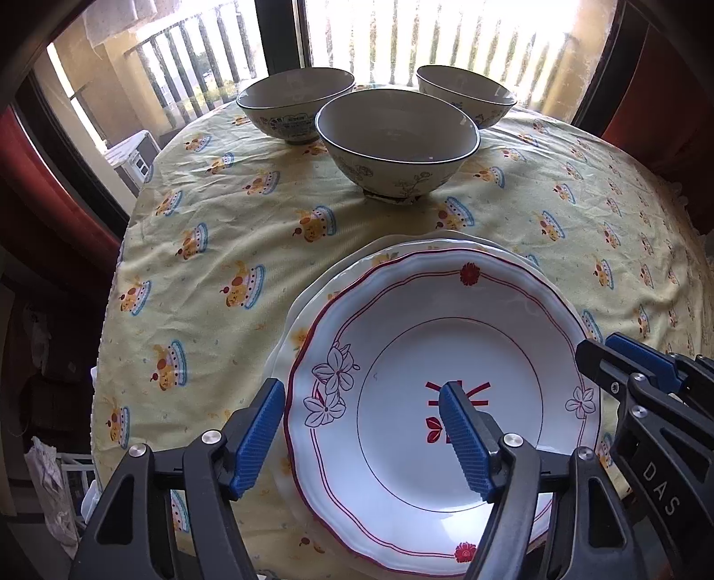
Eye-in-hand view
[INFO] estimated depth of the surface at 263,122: 0.206 metres
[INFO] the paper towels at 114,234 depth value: Not found
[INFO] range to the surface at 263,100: 0.227 metres
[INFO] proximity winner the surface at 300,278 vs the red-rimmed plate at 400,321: The red-rimmed plate at 400,321
